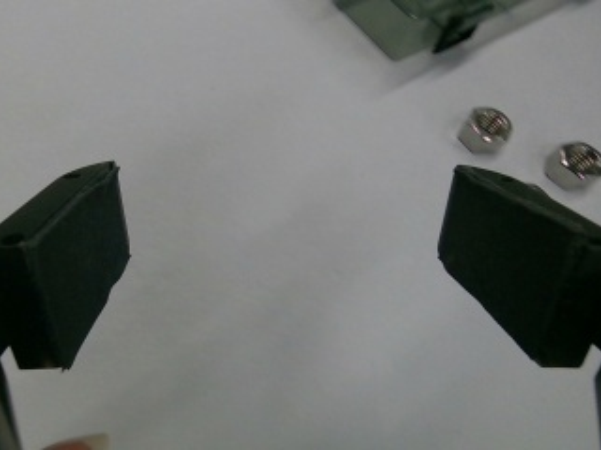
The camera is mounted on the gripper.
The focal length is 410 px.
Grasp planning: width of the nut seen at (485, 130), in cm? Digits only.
2.0

